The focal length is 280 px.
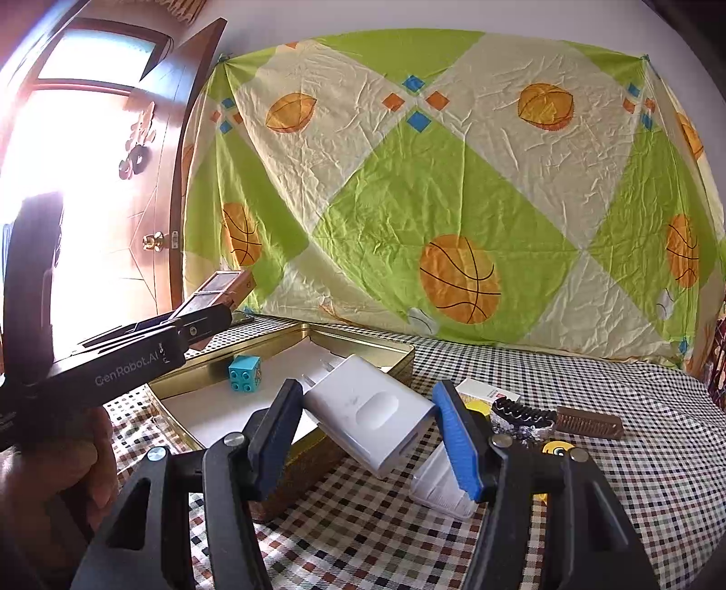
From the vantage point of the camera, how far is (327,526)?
0.474 feet

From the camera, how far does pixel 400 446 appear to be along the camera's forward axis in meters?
0.09

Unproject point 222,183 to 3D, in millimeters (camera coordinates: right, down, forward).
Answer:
(-371, -335, 596)

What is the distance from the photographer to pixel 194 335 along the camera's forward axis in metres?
0.14

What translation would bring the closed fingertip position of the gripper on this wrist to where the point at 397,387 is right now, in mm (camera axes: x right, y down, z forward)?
(12, -6, -17)

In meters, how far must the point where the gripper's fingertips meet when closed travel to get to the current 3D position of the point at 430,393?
0.23

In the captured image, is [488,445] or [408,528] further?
[408,528]

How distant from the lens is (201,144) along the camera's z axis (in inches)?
23.27

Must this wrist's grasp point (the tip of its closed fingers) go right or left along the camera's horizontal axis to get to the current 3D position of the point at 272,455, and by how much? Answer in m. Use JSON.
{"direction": "left", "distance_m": 0.030}

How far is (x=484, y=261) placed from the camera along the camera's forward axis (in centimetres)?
45.5

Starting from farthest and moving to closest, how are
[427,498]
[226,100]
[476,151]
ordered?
[226,100], [476,151], [427,498]

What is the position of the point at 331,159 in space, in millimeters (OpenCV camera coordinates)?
(-70, -313, 504)

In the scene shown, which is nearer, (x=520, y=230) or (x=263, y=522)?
(x=263, y=522)

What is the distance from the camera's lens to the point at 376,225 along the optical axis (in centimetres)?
50.6

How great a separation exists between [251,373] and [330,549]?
0.719 ft

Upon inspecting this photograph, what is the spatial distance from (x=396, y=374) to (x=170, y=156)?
91.9 centimetres

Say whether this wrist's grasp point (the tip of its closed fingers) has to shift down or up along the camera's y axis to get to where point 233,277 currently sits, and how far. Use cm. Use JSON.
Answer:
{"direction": "up", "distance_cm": 6.3}

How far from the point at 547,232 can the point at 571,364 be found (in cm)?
24.3

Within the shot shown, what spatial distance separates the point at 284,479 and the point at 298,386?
0.09 metres

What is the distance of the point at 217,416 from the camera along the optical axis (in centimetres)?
24.2

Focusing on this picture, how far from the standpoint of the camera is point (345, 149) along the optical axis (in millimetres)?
491

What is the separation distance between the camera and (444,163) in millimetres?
441

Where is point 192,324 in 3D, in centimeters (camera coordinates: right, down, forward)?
(-9.8, 0.7, 13.6)

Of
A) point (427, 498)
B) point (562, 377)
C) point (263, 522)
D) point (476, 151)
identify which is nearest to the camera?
point (263, 522)

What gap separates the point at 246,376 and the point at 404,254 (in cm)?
34.3

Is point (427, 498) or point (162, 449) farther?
point (427, 498)

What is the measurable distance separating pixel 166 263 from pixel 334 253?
0.57 metres
